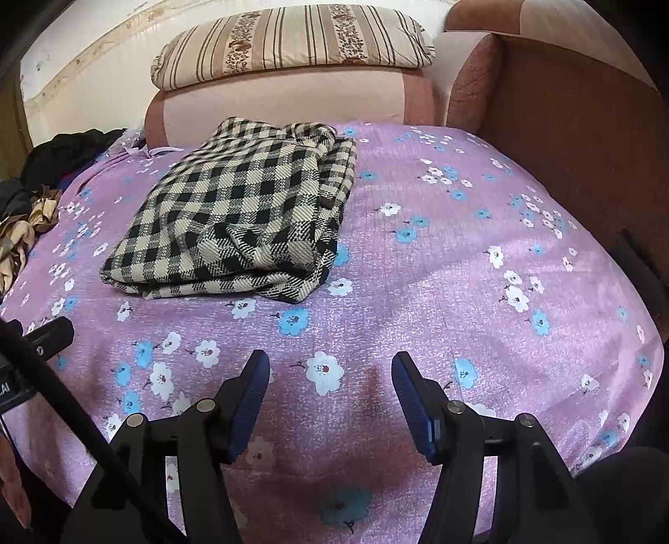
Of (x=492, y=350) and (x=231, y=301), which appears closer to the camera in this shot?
(x=492, y=350)

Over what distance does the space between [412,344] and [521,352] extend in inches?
3.34

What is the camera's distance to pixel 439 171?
0.331m

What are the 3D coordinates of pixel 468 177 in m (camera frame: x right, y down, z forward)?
(0.210, -0.164, 0.324)

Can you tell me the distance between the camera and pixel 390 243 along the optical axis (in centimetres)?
22.6

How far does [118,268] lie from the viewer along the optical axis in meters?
0.164

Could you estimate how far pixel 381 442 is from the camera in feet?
0.377

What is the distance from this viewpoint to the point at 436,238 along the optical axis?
228mm

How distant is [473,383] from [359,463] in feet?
0.268

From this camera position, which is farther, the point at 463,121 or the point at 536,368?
the point at 463,121

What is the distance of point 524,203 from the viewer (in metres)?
0.285

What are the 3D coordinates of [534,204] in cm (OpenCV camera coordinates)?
(31.3, -12.6, 28.7)

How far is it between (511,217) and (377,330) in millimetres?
245

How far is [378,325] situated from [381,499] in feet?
0.354

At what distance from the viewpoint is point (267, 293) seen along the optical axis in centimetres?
18.2

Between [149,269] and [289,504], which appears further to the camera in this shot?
[149,269]

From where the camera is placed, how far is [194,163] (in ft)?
0.739
